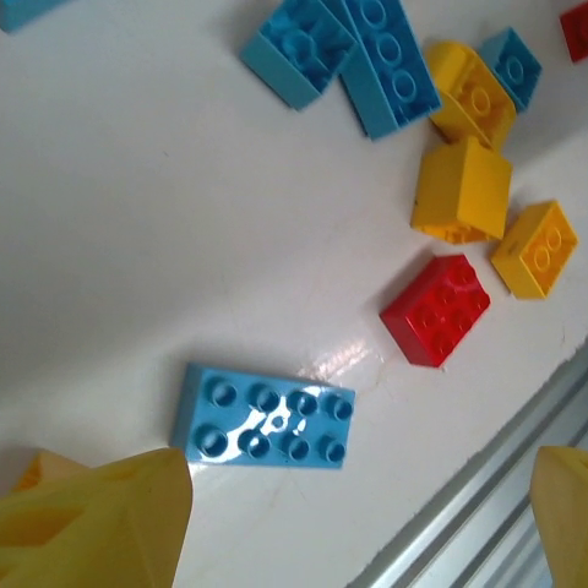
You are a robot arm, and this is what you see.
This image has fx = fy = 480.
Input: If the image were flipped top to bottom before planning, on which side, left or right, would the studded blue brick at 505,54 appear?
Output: Right.
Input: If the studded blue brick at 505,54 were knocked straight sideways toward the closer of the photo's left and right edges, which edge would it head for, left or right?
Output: Right.
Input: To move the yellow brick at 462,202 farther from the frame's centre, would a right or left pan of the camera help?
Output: Left.
